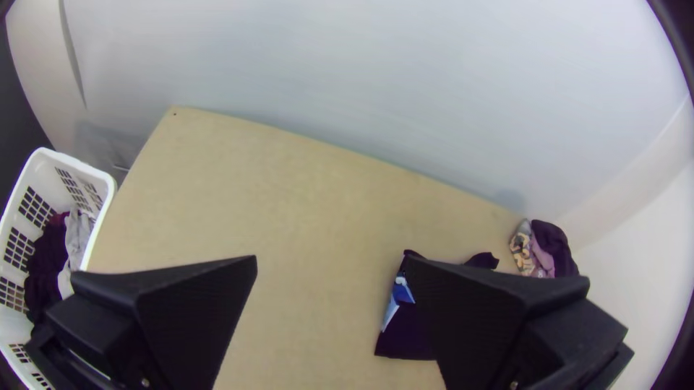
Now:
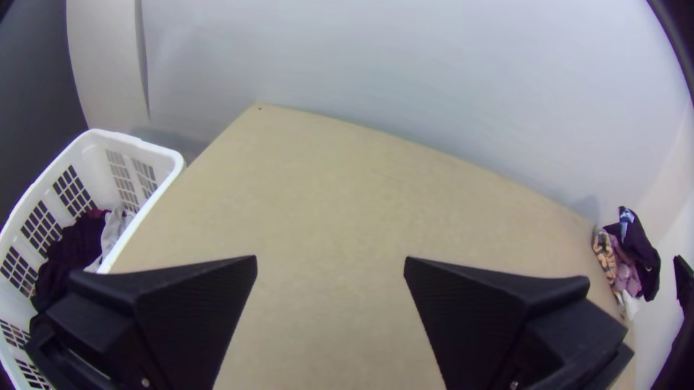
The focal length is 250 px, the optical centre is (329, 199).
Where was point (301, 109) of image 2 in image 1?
[214, 110]
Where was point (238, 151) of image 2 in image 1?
[156, 170]
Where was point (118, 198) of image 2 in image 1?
[71, 200]
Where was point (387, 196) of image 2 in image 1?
[276, 210]
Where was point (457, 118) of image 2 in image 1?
[366, 119]
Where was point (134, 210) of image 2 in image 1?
[87, 209]
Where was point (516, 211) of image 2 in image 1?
[417, 215]
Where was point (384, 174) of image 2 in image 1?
[279, 185]
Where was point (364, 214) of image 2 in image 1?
[252, 231]
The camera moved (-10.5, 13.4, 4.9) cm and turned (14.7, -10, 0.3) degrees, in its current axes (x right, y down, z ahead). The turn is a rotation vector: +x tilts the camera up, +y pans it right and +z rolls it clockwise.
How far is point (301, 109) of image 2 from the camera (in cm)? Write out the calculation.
Same point in image 1: (214, 110)
Lens distortion: too large to triangulate
Estimated depth ≈ 51.7 cm
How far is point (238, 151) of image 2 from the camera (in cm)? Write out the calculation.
Same point in image 1: (156, 170)
Lens distortion: too large to triangulate
Estimated depth ≈ 39.1 cm
